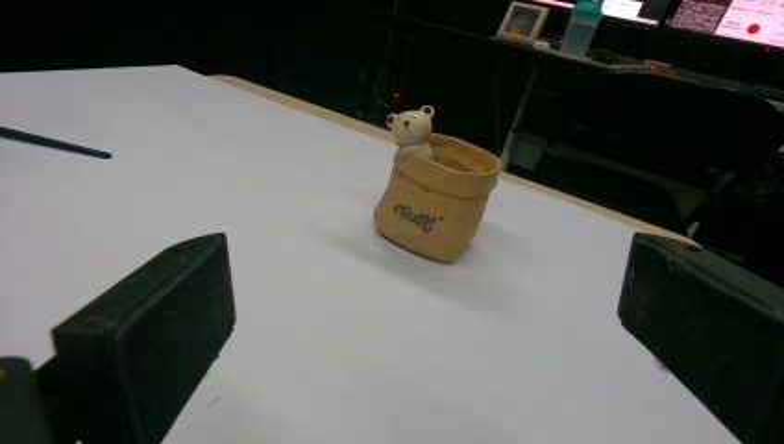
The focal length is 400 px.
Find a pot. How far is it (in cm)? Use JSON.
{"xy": [435, 197], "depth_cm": 28.1}
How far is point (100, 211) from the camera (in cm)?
28.5
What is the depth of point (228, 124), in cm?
47.2
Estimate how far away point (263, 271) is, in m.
0.264
